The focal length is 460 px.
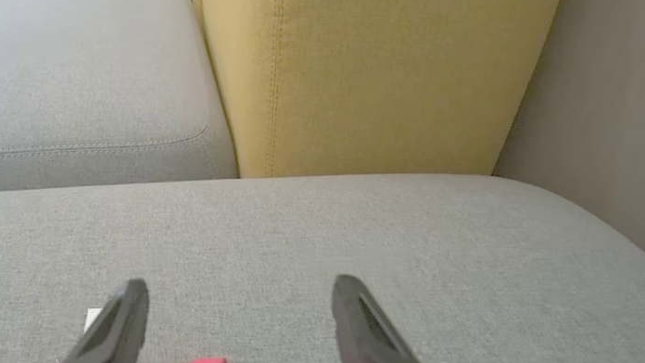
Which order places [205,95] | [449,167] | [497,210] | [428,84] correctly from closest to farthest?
[497,210] → [428,84] → [449,167] → [205,95]

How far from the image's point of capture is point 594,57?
51.9 centimetres

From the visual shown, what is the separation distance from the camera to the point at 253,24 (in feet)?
1.615

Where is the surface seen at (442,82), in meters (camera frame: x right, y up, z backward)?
(0.118, 0.098, -0.516)

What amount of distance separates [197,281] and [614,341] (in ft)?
0.804

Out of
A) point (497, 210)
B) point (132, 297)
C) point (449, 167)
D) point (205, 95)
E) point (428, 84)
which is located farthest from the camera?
point (205, 95)

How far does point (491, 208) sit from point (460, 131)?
0.167 meters

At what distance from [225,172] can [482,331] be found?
399 millimetres

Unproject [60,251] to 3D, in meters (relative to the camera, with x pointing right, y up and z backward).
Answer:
(-0.171, -0.044, -0.272)

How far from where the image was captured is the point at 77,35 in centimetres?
76.3

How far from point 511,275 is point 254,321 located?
0.586 ft

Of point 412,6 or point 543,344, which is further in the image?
point 412,6

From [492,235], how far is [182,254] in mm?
229

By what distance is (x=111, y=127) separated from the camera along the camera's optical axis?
1.724 feet

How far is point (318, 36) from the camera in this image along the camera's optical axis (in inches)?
18.28

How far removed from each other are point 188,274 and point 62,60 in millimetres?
538

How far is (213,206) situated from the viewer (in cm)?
35.3

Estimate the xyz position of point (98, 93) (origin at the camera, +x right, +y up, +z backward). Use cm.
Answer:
(-28.9, 11.8, -57.4)

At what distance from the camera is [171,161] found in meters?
0.541

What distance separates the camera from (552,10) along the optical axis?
517mm

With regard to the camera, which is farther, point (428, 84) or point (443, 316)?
point (428, 84)

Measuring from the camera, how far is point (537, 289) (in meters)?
0.313

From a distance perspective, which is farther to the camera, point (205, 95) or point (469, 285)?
point (205, 95)
